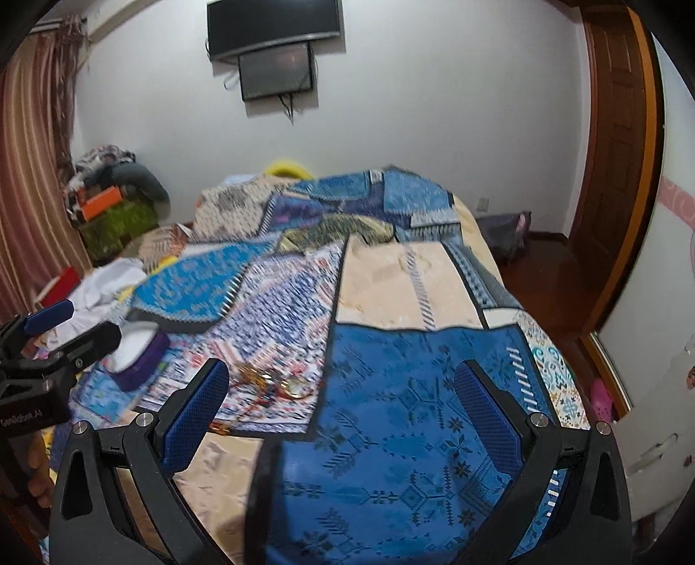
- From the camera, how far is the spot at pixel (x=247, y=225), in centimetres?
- 67.8 centimetres
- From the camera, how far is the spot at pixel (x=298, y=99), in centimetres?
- 121.0 centimetres
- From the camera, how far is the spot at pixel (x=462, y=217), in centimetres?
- 65.1 centimetres
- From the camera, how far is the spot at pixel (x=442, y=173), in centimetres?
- 144.2 centimetres
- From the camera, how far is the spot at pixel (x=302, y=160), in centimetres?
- 143.7 centimetres
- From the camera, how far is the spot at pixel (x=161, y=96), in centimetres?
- 110.3 centimetres
